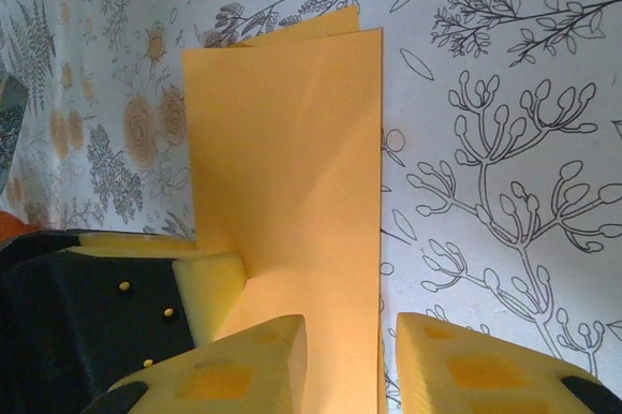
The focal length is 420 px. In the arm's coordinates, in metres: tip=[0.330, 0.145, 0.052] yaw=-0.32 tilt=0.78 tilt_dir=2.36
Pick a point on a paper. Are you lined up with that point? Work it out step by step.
Paper: at (286, 163)
Where the gripper would land, going straight down: (439, 282)
Gap right in the picture ≈ -0.060 m
Gap up in the picture ≈ 0.033 m
Picture right, in the arm's axes = (cos(yaw), sin(yaw)) = (cos(-0.32), sin(-0.32)) = (0.949, -0.315)
Picture up, in the arm's axes = (-sin(yaw), cos(yaw)) = (0.315, 0.949)
Move = gap right * picture right + gap up * picture up = -0.060 * (0.949, -0.315) + 0.033 * (0.315, 0.949) = (-0.047, 0.050) m
Goal = tip + move = (0.330, 0.145) + (-0.047, 0.050) = (0.283, 0.195) m
Length of the move = sqrt((-0.047)^2 + 0.050^2) = 0.069 m
Lined up (within 0.02 m)? 0.069 >= 0.02, so no
